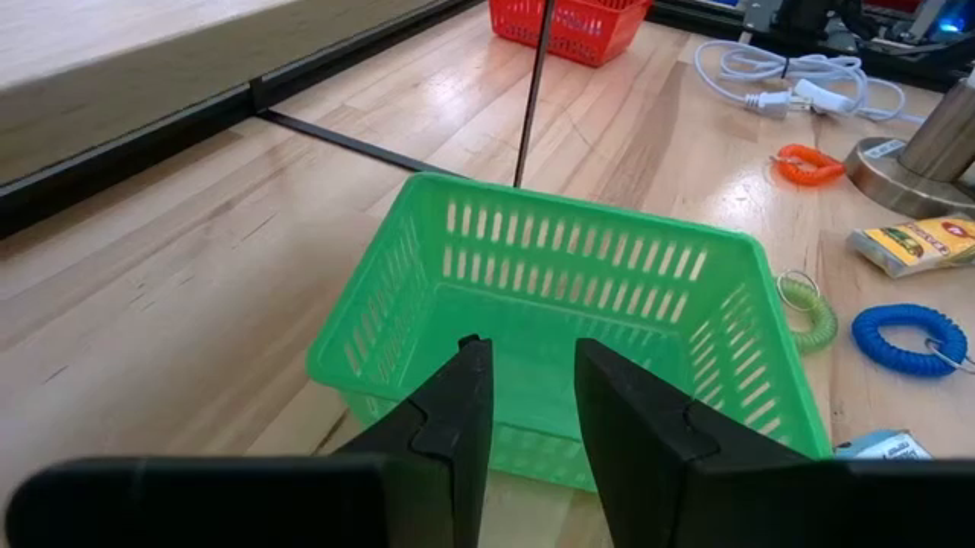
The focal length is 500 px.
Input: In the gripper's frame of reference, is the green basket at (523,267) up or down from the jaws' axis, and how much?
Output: down 0.020 m
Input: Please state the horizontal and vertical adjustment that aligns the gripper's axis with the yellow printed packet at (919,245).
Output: right 0.243 m / down 0.025 m
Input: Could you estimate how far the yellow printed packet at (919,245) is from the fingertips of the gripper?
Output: 0.306 m
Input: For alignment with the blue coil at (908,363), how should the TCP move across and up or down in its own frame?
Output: right 0.194 m / down 0.065 m
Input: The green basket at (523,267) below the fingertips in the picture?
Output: no
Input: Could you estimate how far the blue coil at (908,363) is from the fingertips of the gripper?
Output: 0.234 m
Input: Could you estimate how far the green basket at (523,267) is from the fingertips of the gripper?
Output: 0.130 m
